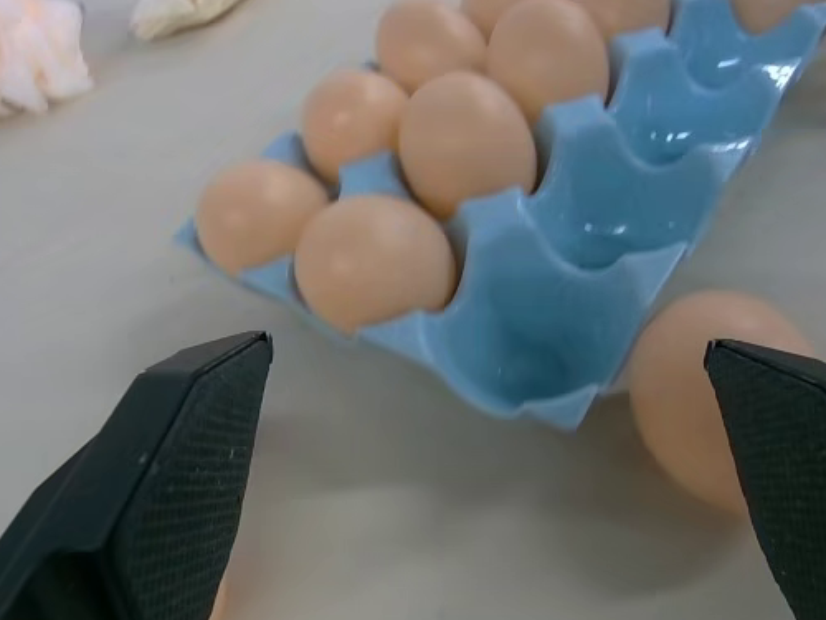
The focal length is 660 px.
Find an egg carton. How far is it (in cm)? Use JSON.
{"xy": [567, 263], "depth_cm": 17.4}
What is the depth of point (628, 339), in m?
0.160
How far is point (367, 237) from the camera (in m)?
0.159
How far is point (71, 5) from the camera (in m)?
0.372
